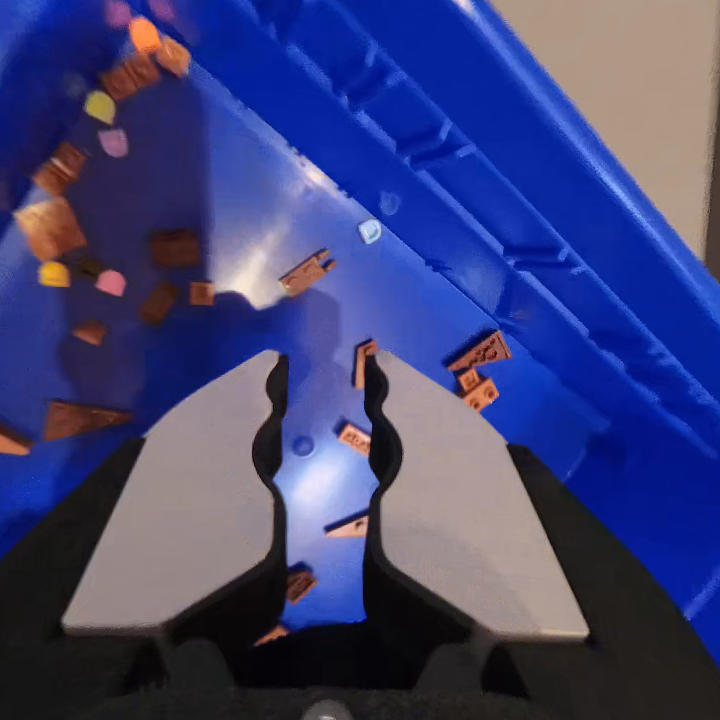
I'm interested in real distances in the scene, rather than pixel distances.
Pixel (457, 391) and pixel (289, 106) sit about 0.132 m from each other.
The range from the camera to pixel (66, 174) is 0.157 m.
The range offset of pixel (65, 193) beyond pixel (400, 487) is 0.075 m.
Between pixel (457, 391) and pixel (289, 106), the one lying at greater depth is pixel (457, 391).
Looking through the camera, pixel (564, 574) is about 0.071 m away.
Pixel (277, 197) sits 0.181 m from the camera.
